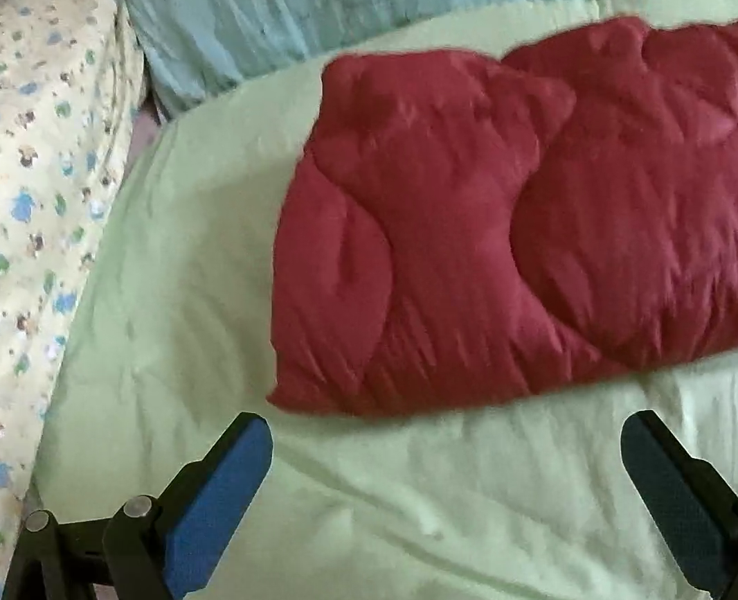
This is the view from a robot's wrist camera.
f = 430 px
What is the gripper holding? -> Nothing; it's empty.
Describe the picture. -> A gripper with two open fingers is over a bed with a light green sheet, where a folded, dark red quilted item lies near patterned and blue-green fabrics.
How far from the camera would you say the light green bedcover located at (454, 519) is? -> Approximately 10.1 inches
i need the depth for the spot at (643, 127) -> Approximately 9.3 inches
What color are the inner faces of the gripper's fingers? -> The inner faces of the gripper's fingers are blue.
